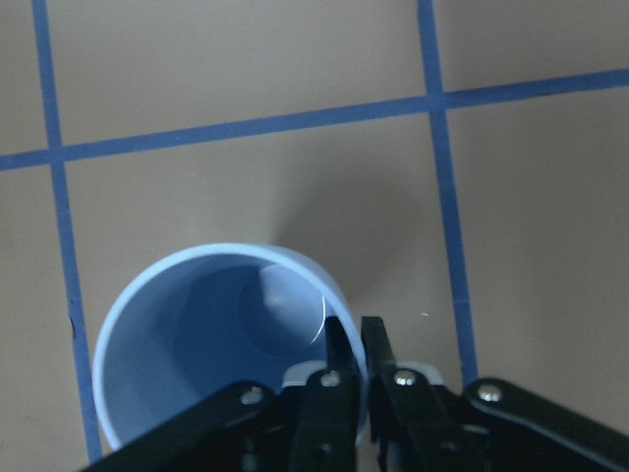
> 500 mm: is the point at x=555, y=152 farther than that from the camera?
No.
> Range to the cup seen at x=211, y=339? Use millimetres. No need to be exact.
209 mm.
